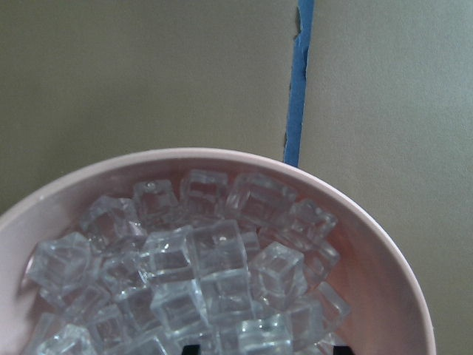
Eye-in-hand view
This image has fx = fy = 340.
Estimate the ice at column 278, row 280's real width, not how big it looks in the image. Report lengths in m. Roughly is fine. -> 0.03 m
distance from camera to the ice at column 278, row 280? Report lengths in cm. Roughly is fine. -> 17 cm
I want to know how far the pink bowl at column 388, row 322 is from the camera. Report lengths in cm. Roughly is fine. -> 16 cm
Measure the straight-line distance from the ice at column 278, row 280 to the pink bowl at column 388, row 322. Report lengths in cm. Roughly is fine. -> 5 cm
